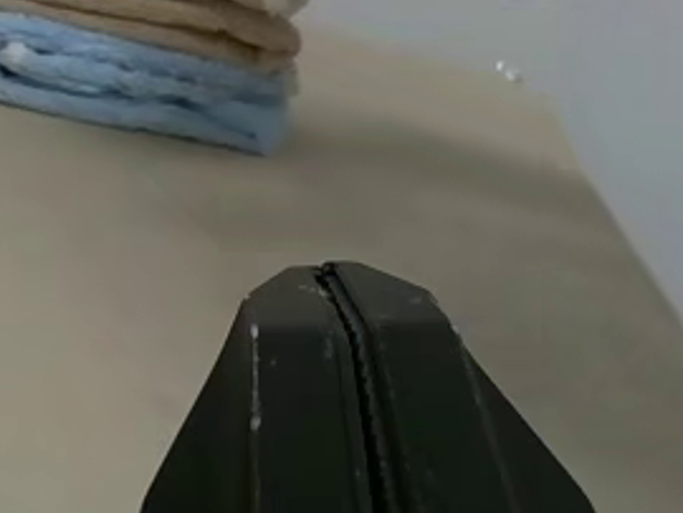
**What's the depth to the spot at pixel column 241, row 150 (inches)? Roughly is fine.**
17

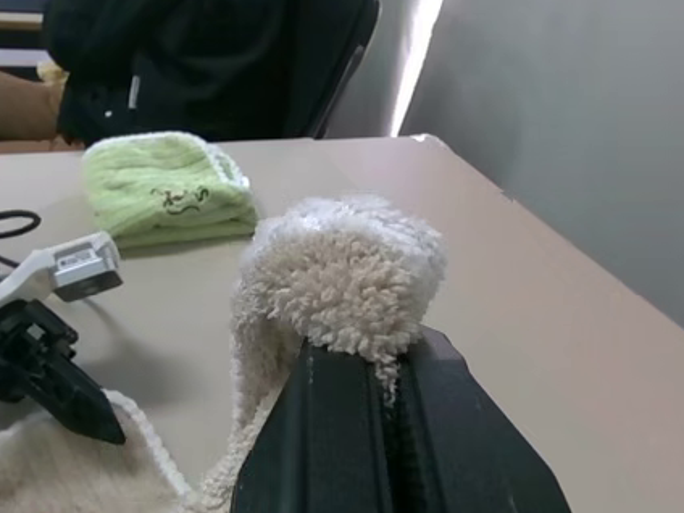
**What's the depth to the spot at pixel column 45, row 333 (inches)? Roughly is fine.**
14

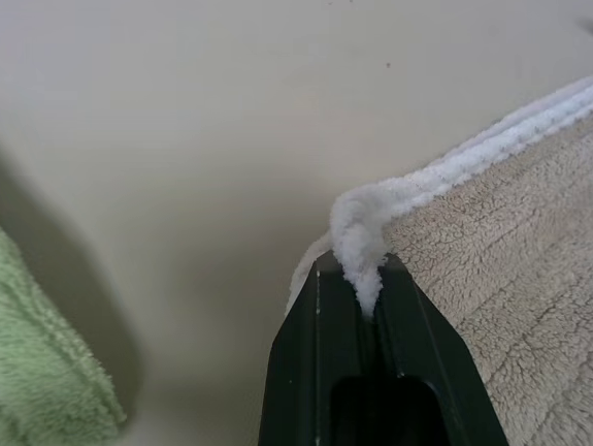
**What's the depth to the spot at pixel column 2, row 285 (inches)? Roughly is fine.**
3

